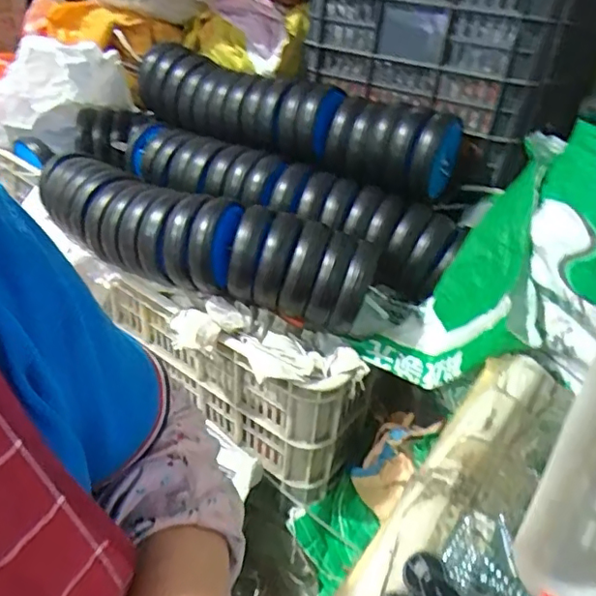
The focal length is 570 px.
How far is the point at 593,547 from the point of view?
466mm

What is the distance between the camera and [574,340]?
66.0 centimetres

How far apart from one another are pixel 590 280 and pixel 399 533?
0.351m

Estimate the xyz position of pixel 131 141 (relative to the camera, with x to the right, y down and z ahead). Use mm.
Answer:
(-313, -293, 1066)

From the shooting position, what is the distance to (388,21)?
0.990m

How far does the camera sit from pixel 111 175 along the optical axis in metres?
0.900

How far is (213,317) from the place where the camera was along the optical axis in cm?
79.8

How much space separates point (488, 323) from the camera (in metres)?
0.679

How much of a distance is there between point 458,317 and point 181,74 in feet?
2.176

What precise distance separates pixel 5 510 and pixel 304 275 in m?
0.559

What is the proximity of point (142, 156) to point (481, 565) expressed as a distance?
86.2cm

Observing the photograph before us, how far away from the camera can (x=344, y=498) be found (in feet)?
2.962

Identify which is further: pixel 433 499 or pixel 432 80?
pixel 432 80

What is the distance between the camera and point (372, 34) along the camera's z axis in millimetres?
930

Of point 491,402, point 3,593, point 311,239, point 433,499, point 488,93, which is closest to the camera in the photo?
point 3,593

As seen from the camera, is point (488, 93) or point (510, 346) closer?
point (510, 346)

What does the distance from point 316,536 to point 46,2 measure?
3.871 ft

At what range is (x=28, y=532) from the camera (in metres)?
0.219

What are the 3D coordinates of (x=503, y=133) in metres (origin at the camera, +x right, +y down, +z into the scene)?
(0.316, -0.254, 0.873)

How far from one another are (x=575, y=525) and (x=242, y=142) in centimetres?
72.7

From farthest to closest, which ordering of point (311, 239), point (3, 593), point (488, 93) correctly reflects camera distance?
point (488, 93), point (311, 239), point (3, 593)

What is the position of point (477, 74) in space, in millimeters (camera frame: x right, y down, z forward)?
(276, -345, 874)

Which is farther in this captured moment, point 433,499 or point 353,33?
point 353,33
